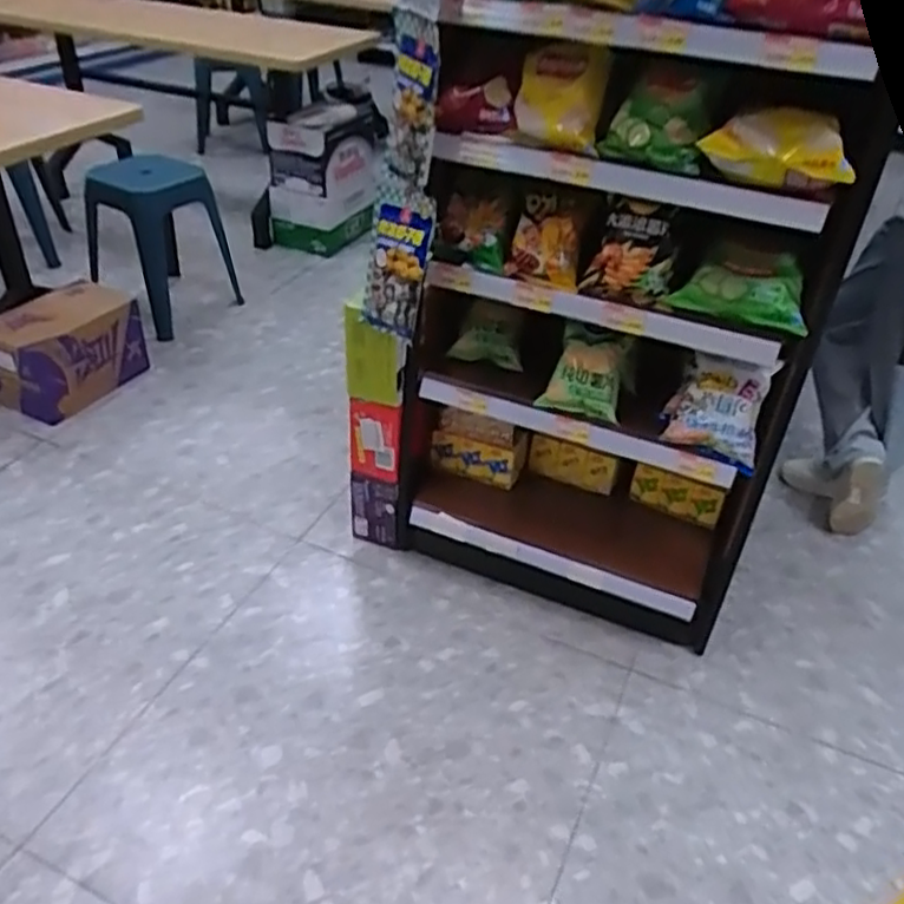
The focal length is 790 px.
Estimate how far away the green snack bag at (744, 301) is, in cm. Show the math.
Edge pixels: (664, 297), (806, 328)
Real size ≈ 24.6 cm
Apparent size = sqrt((806 - 664)^2 + (328 - 297)^2) = 145 px
Depth = focal length * real size / apparent size = 790 * 24.6 / 145 = 134.0 cm
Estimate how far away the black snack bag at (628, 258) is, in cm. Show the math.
Edge pixels: (641, 200), (618, 302)
Real size ≈ 18.2 cm
Apparent size = sqrt((641 - 618)^2 + (302 - 200)^2) = 105 px
Depth = focal length * real size / apparent size = 790 * 18.2 / 105 = 136.9 cm
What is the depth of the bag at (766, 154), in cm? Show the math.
Edge pixels: (696, 145), (846, 158)
Real size ≈ 22.4 cm
Apparent size = sqrt((846 - 696)^2 + (158 - 145)^2) = 151 px
Depth = focal length * real size / apparent size = 790 * 22.4 / 151 = 117.2 cm
